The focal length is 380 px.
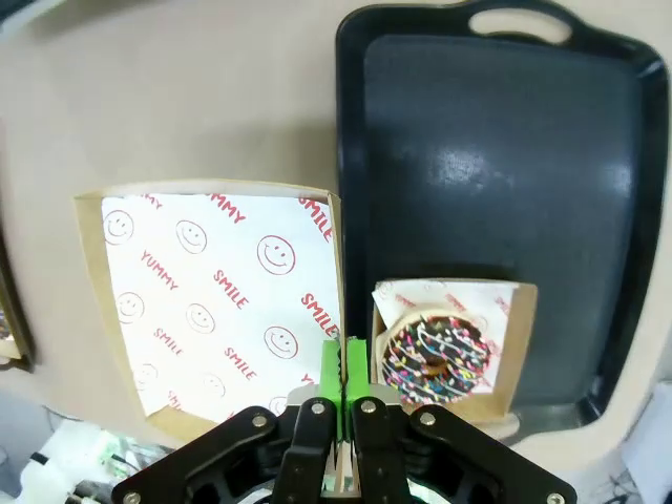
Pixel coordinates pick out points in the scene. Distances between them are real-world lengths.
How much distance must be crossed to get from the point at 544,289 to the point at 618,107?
18.0cm

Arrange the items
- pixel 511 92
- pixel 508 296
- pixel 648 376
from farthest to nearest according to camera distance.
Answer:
pixel 648 376, pixel 508 296, pixel 511 92

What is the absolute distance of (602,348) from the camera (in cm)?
32.1

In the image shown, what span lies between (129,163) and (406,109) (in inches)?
10.41

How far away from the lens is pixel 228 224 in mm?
136

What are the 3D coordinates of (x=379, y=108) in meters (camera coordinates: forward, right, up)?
(0.278, 0.033, 0.118)

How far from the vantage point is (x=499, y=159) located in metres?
0.278

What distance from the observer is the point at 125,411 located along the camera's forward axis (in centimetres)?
45.9

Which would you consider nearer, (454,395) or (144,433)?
(454,395)

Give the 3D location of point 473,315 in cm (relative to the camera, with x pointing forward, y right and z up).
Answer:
(30.6, 11.5, -4.6)

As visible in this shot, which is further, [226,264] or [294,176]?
[294,176]

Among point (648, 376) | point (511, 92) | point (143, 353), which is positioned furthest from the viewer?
point (648, 376)

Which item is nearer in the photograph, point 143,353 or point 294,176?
point 143,353

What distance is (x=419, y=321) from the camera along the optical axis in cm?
30.1

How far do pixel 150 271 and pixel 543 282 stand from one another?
0.310 metres

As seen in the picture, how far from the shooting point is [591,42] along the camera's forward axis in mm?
221

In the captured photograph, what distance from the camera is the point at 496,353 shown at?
30.7 cm

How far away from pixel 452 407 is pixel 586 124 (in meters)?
0.280

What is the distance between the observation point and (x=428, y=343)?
0.296 meters

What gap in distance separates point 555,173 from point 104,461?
947 millimetres

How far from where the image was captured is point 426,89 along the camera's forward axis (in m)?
0.268

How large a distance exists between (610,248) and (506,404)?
176 mm

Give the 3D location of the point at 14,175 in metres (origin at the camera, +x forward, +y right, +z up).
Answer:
(0.354, -0.417, 0.110)
